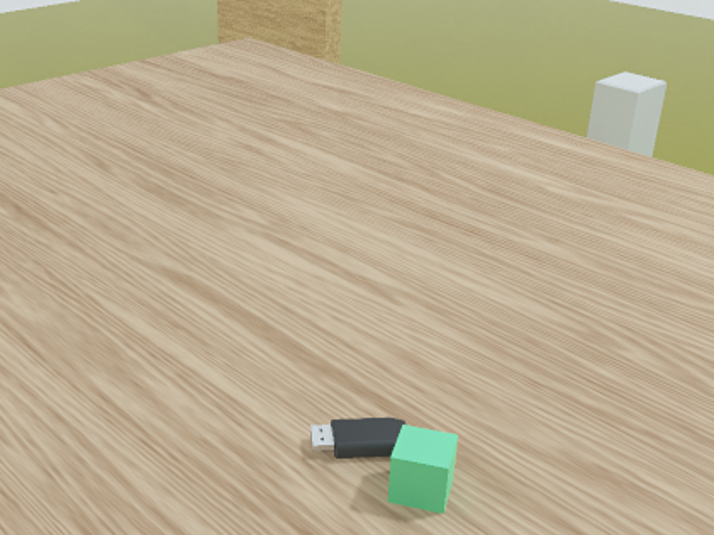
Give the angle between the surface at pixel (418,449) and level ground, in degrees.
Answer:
0°
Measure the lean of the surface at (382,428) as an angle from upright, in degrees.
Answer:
90°
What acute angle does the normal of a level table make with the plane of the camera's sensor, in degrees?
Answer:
27°
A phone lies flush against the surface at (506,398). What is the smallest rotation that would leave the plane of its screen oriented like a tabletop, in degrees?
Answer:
0°
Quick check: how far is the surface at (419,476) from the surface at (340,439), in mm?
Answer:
44 millimetres
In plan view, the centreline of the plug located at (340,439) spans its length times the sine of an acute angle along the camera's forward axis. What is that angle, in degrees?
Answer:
8°
